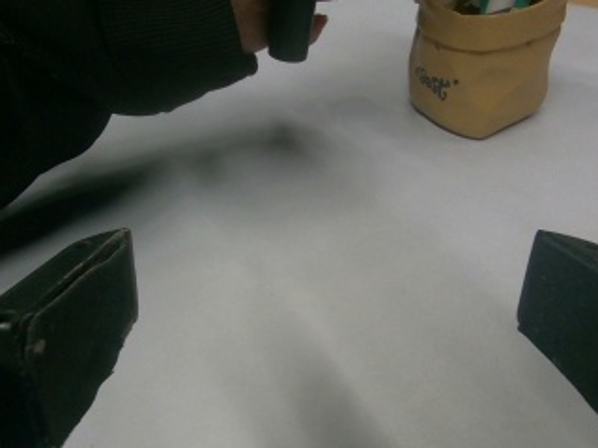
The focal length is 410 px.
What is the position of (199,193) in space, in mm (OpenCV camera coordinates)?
(-68, -21, 276)

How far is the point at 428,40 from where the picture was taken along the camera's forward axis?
23.9 cm

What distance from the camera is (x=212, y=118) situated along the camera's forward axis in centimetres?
34.1

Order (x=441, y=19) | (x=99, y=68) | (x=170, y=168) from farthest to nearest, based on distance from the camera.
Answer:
(x=170, y=168) > (x=441, y=19) > (x=99, y=68)

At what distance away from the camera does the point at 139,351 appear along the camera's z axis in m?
0.198

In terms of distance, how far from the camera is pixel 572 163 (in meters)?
0.228

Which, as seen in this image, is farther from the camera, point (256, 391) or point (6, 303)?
point (256, 391)

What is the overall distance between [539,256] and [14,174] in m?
0.255

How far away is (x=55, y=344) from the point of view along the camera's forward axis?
60 millimetres

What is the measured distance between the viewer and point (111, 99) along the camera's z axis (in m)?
0.215

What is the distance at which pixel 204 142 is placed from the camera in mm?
318

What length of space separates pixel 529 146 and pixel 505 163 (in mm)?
21

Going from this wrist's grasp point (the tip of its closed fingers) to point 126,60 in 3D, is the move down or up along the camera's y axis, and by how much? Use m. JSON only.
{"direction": "up", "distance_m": 0.089}

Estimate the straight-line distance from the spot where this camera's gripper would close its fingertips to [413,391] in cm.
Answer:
8.8

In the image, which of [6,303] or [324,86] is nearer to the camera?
[6,303]

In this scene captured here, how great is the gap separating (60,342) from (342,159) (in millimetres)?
226

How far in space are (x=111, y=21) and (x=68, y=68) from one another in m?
0.033

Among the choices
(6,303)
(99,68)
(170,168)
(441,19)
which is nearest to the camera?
(6,303)

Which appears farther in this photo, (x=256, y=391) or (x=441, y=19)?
(x=441, y=19)

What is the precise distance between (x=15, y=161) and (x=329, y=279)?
0.186m

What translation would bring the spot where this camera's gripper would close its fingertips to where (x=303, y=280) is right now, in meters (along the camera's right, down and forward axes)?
(-0.003, 0.023, 0.096)

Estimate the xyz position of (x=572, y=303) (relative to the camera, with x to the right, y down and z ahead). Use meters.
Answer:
(0.051, 0.015, 0.077)

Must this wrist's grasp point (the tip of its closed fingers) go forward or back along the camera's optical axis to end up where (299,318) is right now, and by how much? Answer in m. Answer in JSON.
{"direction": "forward", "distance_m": 0.082}

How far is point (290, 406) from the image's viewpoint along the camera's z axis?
0.167 metres

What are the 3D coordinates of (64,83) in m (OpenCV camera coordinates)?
(-0.123, -0.074, 0.208)

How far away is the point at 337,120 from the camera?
0.303 metres

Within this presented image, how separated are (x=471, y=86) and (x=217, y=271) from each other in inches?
6.98
